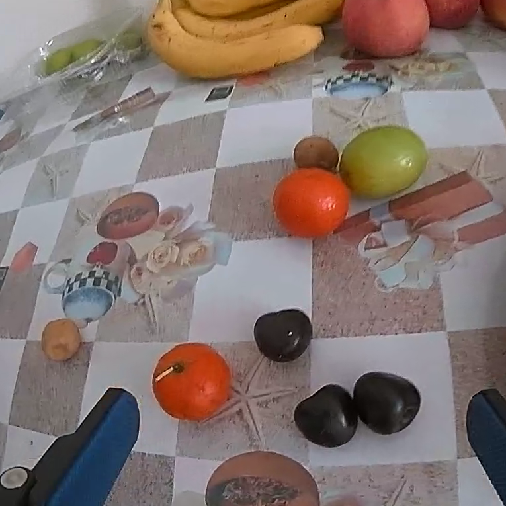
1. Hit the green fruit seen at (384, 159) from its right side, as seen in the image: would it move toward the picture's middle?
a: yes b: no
a
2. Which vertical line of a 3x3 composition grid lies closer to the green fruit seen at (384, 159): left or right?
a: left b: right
b
